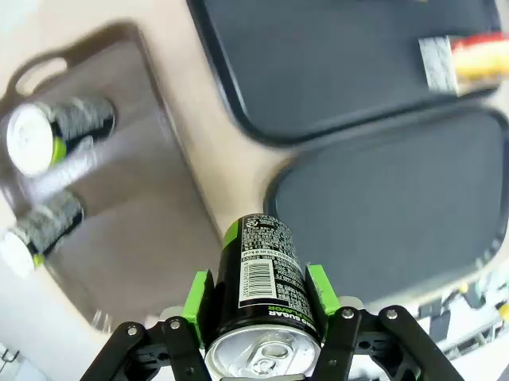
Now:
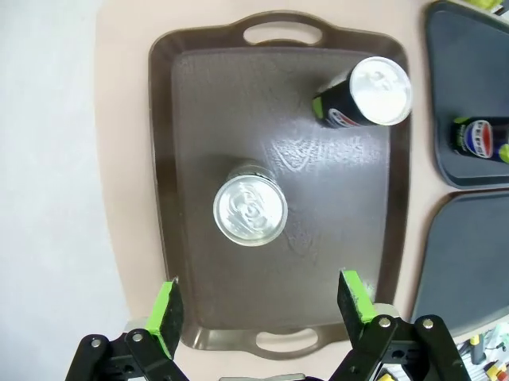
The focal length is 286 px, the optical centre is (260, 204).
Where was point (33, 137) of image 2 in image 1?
out of view
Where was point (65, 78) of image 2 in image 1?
out of view
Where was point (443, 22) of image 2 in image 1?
out of view
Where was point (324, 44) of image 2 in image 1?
[72, 64]
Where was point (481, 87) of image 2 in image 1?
out of view
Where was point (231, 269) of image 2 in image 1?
[98, 274]
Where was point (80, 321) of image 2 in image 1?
[45, 324]
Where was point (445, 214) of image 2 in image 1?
[292, 183]
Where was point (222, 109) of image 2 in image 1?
hidden
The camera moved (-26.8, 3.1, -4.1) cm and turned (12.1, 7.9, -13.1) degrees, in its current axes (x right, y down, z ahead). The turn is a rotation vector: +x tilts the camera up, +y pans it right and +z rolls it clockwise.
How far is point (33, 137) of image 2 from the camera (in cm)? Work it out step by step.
Same point in image 1: out of view, so can't triangulate
Depth by eye ≈ 28.6 cm
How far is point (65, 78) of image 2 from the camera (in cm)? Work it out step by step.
Same point in image 1: out of view, so can't triangulate
Depth by eye ≈ 27.0 cm
